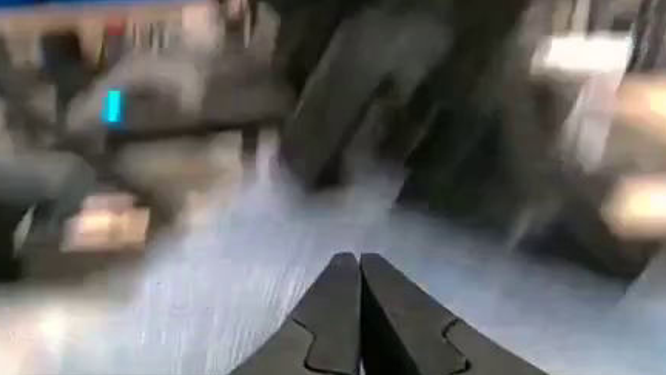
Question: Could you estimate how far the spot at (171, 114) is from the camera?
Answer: From the viewpoint of this photo, the spot at (171, 114) is 73.6 centimeters away.

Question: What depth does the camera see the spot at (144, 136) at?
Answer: The distance between the camera and the spot at (144, 136) comes out to 71.0 centimeters.

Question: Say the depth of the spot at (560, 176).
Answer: The spot at (560, 176) sits 17.2 centimeters from the camera.

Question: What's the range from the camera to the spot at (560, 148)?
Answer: The spot at (560, 148) sits 17.2 centimeters from the camera.

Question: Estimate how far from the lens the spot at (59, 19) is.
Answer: From the lens, the spot at (59, 19) is about 172.6 centimeters away.

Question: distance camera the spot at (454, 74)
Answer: From the viewpoint of this photo, the spot at (454, 74) is 17.6 centimeters away.

